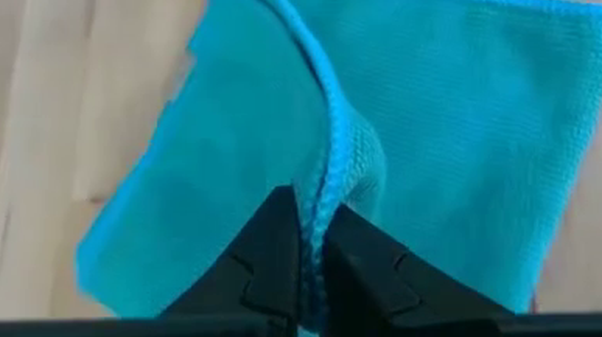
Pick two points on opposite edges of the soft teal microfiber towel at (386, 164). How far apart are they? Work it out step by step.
Actual span: about 14.8 cm
Opposite edges: (158, 125), (567, 196)
Apparent span = sqrt((567 - 158)^2 + (196 - 125)^2) = 415 px
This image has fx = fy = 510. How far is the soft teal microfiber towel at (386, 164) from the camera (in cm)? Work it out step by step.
Depth = focal length * actual span / apparent span = 510 * 14.8 / 415 = 18.2 cm
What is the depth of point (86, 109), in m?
0.231
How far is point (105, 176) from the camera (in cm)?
21.6
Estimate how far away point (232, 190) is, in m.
0.189
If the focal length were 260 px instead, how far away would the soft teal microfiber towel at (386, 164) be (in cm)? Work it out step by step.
Depth = focal length * actual span / apparent span = 260 * 14.8 / 415 = 9.3 cm
